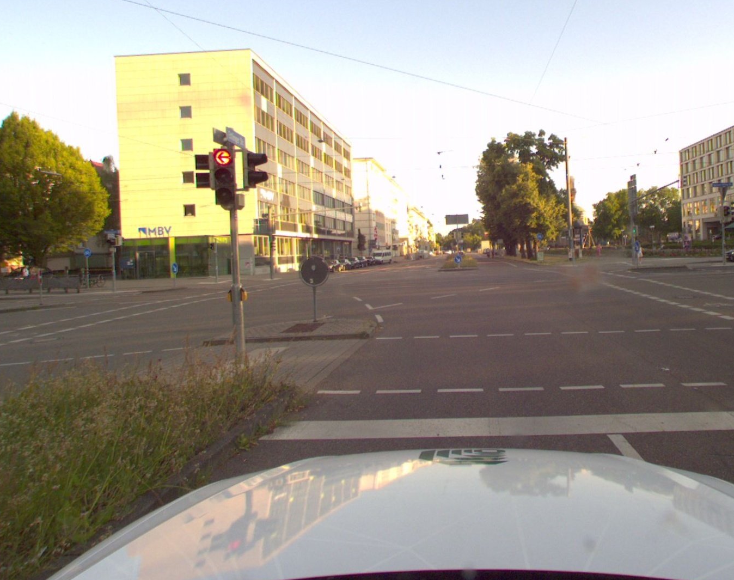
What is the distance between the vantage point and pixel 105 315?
19.0 metres

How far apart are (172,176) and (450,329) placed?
52361 millimetres

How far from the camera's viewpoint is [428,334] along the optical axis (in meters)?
10.1

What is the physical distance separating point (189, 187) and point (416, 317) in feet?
161

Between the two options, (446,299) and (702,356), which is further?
(446,299)

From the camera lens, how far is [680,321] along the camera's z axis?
33.0 ft

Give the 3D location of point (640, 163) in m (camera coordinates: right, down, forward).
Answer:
(13.32, -6.01, 23.45)

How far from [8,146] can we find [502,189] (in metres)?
51.0

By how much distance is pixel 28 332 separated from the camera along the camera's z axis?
1614 centimetres

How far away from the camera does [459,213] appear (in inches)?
1771

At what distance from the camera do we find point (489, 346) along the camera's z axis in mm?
8487

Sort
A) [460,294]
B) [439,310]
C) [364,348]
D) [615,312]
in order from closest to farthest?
[364,348]
[615,312]
[439,310]
[460,294]

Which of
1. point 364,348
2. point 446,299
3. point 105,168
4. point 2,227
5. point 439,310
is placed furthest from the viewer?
point 105,168

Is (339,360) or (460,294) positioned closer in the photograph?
(339,360)

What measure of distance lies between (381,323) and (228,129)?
17.6ft

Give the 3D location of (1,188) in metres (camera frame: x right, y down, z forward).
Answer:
(-29.45, -8.49, 49.02)

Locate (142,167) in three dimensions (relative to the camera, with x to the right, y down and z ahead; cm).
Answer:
(-2209, -1244, 5748)

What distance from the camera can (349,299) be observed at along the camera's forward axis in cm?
1870

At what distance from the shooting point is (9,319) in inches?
786

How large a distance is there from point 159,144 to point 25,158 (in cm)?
1092

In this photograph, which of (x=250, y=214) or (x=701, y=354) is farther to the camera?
(x=250, y=214)

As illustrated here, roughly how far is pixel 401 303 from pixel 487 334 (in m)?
6.49

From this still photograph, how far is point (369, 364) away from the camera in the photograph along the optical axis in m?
7.60
